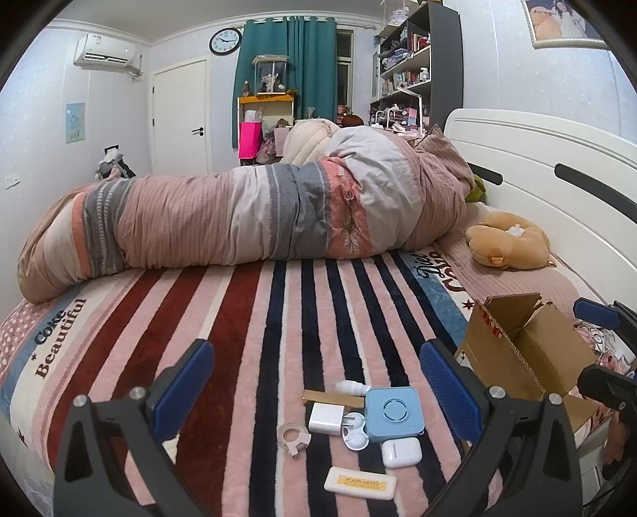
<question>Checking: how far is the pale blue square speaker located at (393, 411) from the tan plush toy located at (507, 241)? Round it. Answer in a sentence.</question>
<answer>The estimated distance from the tan plush toy located at (507, 241) to the pale blue square speaker located at (393, 411) is 52 cm.</answer>
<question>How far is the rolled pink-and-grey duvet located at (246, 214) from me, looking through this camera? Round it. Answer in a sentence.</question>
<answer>The camera sees the rolled pink-and-grey duvet located at (246, 214) at a depth of 56 cm.</answer>
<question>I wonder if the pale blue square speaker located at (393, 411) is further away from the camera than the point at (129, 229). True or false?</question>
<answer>False.</answer>
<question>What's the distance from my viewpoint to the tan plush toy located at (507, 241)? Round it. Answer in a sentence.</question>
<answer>From where the picture was taken, the tan plush toy located at (507, 241) is about 49 cm away.</answer>
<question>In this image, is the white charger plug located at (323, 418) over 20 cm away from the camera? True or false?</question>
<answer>True.</answer>
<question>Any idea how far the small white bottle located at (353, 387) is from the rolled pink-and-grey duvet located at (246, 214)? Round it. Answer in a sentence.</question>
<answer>The straight-line distance between the small white bottle located at (353, 387) and the rolled pink-and-grey duvet located at (246, 214) is 44 cm.</answer>
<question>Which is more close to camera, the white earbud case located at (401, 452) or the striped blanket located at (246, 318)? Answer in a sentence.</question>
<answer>Comparing the white earbud case located at (401, 452) and the striped blanket located at (246, 318), the smaller distance from the camera belongs to the white earbud case.</answer>
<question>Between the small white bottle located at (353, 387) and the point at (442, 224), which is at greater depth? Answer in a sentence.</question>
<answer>Of the small white bottle located at (353, 387) and the point at (442, 224), the more distant from the viewpoint is the point at (442, 224).</answer>
